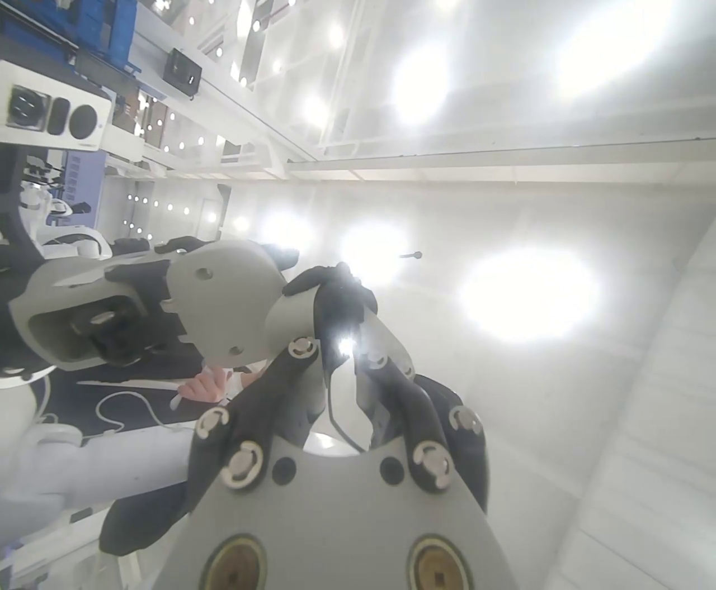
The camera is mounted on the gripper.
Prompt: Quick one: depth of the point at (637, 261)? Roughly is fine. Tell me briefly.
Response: Approximately 342 cm.

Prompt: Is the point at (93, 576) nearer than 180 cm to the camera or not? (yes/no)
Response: no

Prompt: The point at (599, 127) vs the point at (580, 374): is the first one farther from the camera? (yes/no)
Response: no

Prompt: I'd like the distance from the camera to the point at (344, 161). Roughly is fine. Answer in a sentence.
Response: That's 535 cm.

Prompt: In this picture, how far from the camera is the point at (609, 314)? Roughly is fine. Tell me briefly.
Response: About 362 cm from the camera.

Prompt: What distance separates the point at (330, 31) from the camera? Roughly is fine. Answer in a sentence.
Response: It's about 522 cm away.

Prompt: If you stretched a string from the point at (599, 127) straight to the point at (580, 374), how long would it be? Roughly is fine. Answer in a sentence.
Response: It comes to 337 cm.

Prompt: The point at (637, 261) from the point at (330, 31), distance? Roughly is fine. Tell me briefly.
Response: 688 cm

